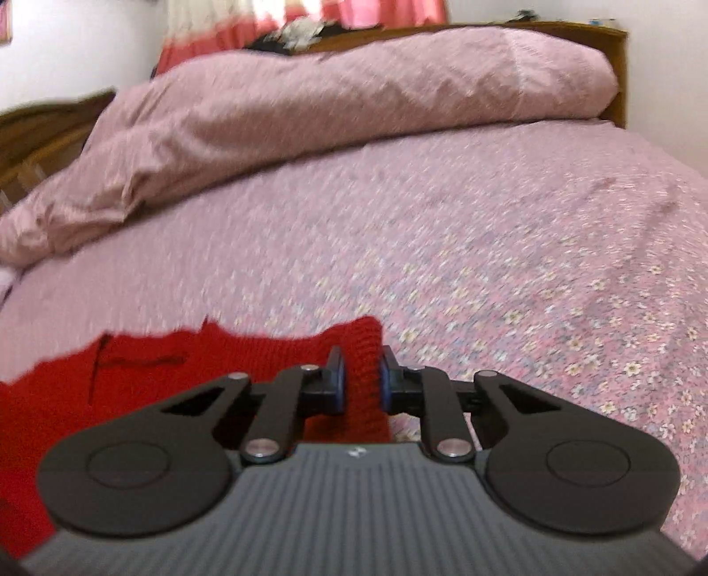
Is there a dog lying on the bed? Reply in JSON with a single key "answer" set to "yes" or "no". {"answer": "no"}
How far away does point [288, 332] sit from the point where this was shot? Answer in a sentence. The estimated depth of point [288, 332] from the camera is 24.2 cm.
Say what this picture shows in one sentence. A black and grey gripper is positioned at a red knit garment on a bed with pink floral bedding.
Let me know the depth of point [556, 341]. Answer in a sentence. By my estimate, point [556, 341] is 17.6 cm from the camera.
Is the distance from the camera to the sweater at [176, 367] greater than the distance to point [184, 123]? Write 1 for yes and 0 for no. 0
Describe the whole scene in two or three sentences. A red knit garment lies at the near edge of a bed covered in pink floral fabric, with the dark jaws of a gripper in front of it. A long roll of matching fabric runs across the far side of the bed. Behind it are a wooden bed frame, pale walls and a red and cream curtain.
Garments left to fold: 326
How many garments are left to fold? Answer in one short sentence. There are 326 garments left to fold.
